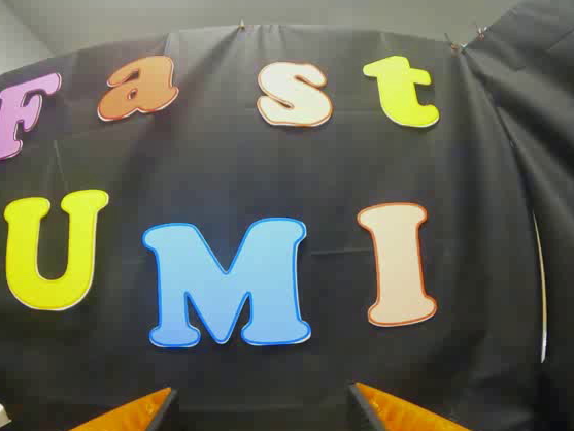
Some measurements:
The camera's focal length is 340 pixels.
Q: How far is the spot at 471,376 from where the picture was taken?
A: 24.7 in
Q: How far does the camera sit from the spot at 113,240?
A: 25.6 in
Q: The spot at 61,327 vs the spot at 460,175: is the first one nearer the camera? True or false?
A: true
